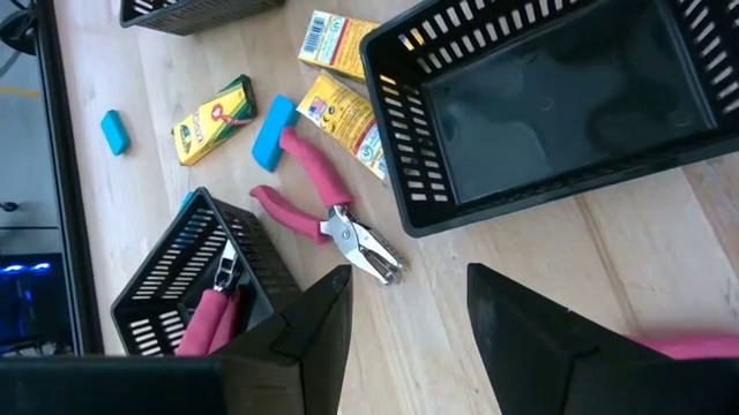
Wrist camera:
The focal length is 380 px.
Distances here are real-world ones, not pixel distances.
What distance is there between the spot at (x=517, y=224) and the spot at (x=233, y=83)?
9.9 in
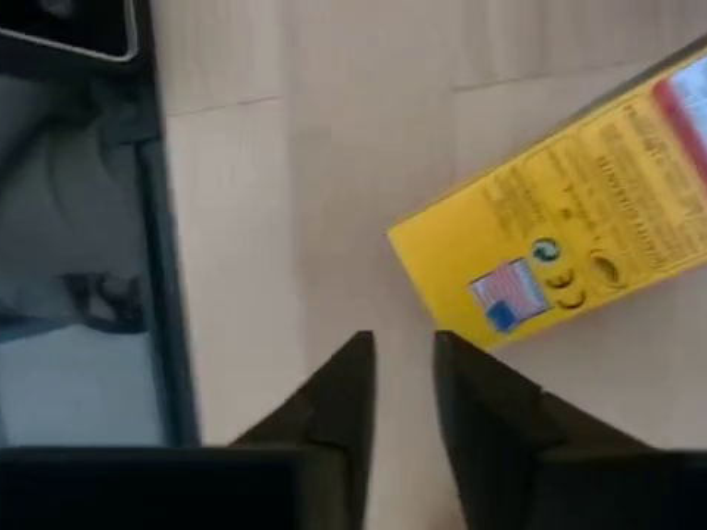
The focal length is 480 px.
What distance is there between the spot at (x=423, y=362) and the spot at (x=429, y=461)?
1.2 in
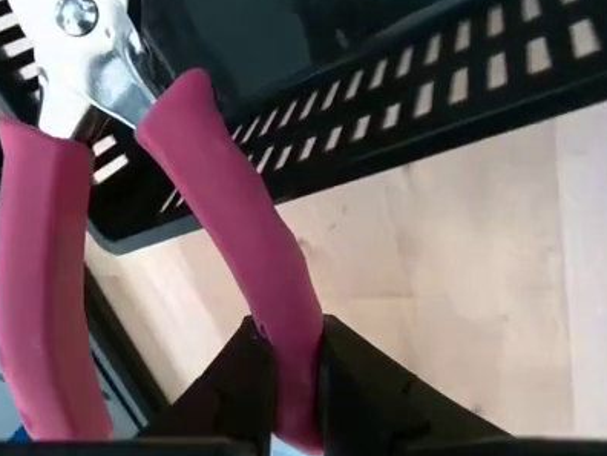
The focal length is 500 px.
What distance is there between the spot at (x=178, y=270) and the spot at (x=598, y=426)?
6.8 in
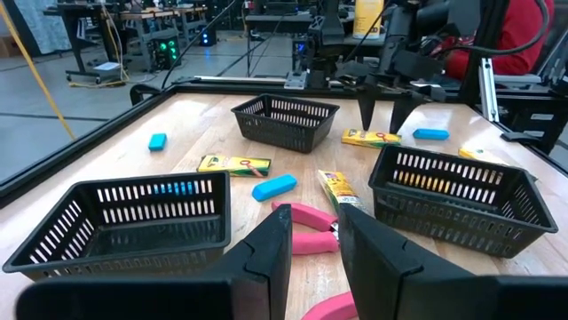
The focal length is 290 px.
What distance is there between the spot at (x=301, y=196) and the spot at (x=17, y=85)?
214.4 in
